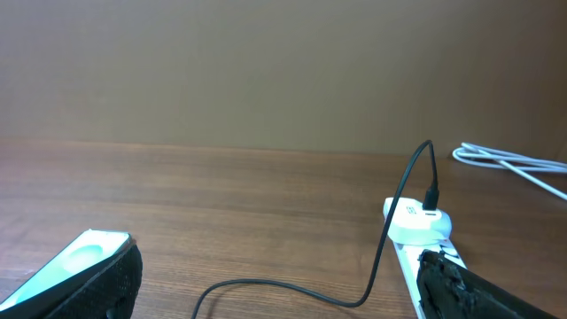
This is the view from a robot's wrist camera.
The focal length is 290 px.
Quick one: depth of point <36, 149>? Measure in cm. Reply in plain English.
Maybe 63.5 centimetres.

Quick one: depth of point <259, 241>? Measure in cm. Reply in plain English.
Maybe 37.5 centimetres.

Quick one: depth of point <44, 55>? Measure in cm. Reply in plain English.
Maybe 59.8 centimetres.

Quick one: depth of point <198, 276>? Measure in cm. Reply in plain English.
Maybe 32.2 centimetres.

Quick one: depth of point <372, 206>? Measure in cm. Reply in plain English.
Maybe 44.8 centimetres.

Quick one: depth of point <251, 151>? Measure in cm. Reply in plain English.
Maybe 63.5 centimetres.

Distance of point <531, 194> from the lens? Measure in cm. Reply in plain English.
The camera is 48.1 centimetres from point <531, 194>.

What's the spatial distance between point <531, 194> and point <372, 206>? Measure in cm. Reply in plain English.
Close to 28.3 centimetres.

